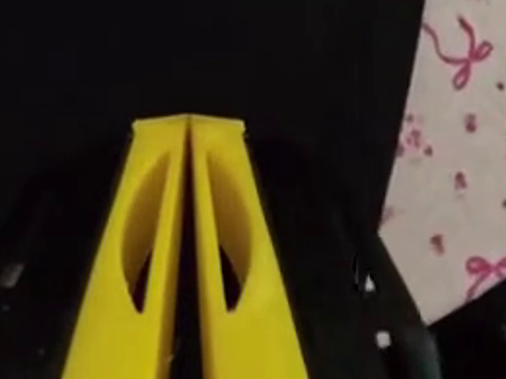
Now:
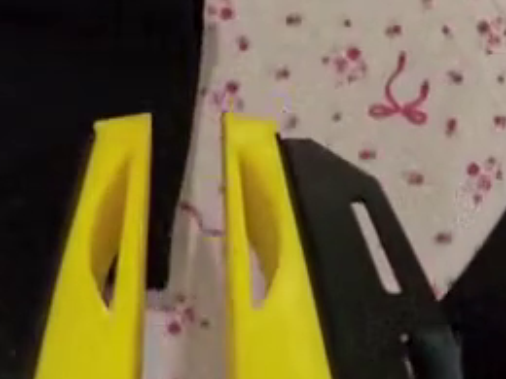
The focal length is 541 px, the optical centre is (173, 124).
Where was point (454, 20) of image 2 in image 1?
out of view
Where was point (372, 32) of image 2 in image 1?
out of view
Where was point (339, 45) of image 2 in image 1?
out of view
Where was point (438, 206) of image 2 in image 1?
out of view
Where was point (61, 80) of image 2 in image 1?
out of view
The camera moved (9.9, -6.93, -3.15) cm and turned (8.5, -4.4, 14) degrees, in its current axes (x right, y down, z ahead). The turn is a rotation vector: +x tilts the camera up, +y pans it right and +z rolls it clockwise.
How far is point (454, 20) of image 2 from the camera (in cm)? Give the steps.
Same point in image 1: out of view, so can't triangulate
Estimated depth ≈ 23.1 cm
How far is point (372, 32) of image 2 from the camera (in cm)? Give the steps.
Same point in image 1: out of view, so can't triangulate
Estimated depth ≈ 23.6 cm
